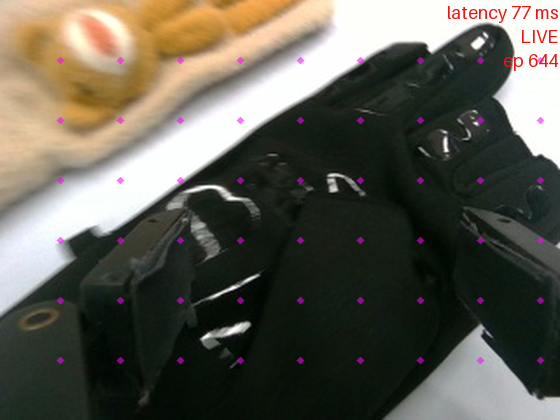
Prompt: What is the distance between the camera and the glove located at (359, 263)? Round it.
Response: approx. 0.10 m

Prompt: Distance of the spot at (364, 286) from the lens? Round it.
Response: approx. 0.09 m

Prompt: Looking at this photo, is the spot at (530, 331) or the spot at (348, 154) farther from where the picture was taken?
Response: the spot at (348, 154)

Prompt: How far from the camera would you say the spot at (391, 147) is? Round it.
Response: approx. 0.11 m

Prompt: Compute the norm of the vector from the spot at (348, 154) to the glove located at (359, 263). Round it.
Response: approx. 0.04 m

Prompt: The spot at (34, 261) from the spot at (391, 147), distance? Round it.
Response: approx. 0.12 m

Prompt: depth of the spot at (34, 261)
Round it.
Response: approx. 0.13 m

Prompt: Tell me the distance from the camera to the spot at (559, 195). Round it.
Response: approx. 0.11 m

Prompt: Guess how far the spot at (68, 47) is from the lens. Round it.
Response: approx. 0.13 m

